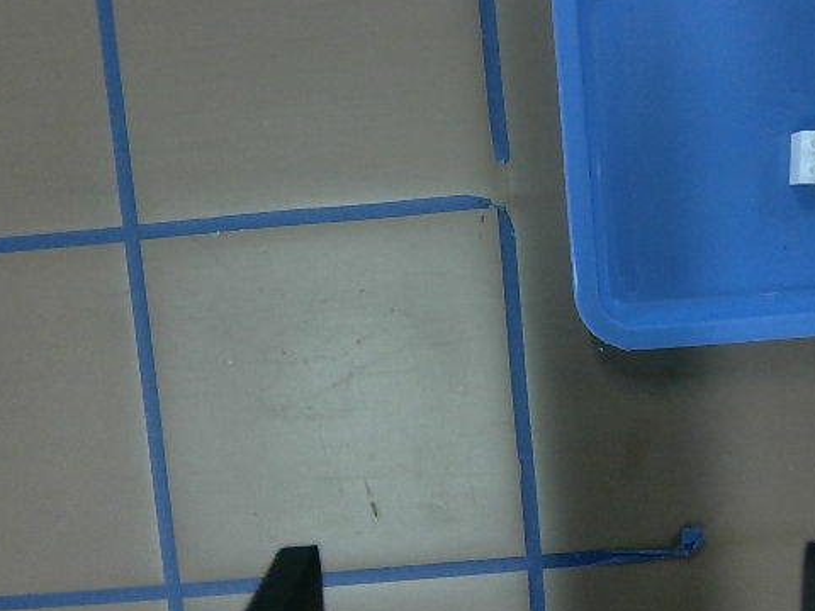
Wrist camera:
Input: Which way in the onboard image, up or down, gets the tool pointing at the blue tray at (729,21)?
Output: Up.
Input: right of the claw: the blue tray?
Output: Yes.
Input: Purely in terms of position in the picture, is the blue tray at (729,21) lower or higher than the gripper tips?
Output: Higher.
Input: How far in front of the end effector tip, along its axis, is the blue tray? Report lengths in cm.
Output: 35.2 cm.
